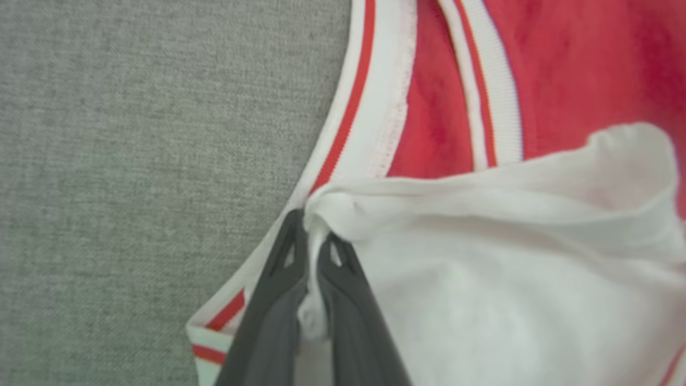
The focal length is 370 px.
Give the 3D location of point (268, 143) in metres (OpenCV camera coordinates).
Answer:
(-0.022, -0.015, 0.105)

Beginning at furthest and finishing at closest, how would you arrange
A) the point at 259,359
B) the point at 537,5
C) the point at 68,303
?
the point at 537,5 > the point at 68,303 > the point at 259,359

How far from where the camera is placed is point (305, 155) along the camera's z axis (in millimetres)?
107

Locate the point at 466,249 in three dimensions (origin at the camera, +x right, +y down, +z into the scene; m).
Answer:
(0.035, 0.016, 0.108)

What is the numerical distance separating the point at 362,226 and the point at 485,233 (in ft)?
0.123

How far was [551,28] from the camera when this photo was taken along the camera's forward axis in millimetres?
133

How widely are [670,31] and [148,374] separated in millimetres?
208

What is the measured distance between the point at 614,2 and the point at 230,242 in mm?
163

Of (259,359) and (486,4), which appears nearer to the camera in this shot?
(259,359)

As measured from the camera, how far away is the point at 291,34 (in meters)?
0.113

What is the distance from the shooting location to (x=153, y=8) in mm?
104

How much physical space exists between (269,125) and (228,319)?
0.184 feet

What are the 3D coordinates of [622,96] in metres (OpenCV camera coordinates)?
(0.097, -0.034, 0.136)

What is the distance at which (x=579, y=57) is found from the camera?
0.134m

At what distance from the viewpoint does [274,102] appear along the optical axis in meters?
0.108

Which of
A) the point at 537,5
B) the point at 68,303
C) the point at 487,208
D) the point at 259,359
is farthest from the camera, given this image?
the point at 537,5

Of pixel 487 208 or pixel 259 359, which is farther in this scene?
pixel 487 208

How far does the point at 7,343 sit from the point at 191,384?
0.047 meters

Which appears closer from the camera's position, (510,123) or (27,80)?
(27,80)

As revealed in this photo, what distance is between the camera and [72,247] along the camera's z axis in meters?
0.087

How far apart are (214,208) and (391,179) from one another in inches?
2.00

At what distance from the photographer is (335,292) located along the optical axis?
0.077 meters

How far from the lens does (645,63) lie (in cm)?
14.0
